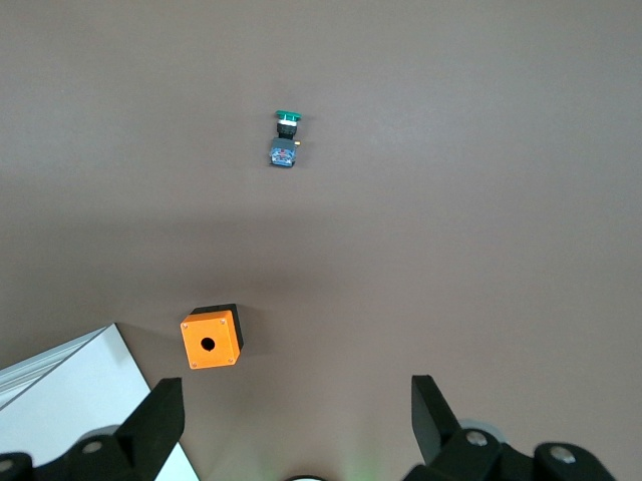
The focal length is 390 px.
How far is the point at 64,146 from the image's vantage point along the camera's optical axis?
603 millimetres

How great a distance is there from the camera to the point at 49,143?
60.2 centimetres

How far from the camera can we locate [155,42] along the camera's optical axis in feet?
1.85

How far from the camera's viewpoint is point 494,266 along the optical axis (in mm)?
622

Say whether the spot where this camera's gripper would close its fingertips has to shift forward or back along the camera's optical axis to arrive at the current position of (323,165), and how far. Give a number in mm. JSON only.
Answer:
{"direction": "forward", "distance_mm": 433}

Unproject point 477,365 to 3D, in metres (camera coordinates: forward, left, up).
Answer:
(0.660, -0.264, -0.211)

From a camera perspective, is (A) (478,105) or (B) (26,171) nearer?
(A) (478,105)

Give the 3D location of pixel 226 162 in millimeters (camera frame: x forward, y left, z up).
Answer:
(600, 150, 123)

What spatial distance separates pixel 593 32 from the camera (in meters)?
0.54

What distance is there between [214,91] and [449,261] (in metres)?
0.45

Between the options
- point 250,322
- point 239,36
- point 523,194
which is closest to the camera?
point 239,36

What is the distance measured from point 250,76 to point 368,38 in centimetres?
18.0

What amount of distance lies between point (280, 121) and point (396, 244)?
0.26m

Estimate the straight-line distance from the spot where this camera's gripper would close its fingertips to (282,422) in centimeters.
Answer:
59.9

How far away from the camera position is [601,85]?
55.8 cm

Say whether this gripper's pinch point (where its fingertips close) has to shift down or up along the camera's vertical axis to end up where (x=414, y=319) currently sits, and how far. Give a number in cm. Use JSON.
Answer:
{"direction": "down", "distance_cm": 6.9}

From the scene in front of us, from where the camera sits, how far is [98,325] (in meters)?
0.67

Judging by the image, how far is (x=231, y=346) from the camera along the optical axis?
59.9 centimetres

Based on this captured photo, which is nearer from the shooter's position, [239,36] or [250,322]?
[239,36]

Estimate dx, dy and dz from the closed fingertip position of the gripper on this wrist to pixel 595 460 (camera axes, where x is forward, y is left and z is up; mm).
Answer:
(-69, -78, 6)

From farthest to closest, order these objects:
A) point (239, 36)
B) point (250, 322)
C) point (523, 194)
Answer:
point (250, 322) → point (523, 194) → point (239, 36)

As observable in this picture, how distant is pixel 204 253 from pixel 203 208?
72 millimetres

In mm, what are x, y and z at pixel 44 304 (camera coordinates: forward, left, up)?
(661, 479, -107)

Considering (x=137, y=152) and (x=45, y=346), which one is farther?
(x=45, y=346)

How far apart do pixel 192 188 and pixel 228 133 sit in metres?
0.10

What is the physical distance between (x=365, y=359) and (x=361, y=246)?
0.20 metres

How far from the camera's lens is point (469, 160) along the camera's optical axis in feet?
1.93
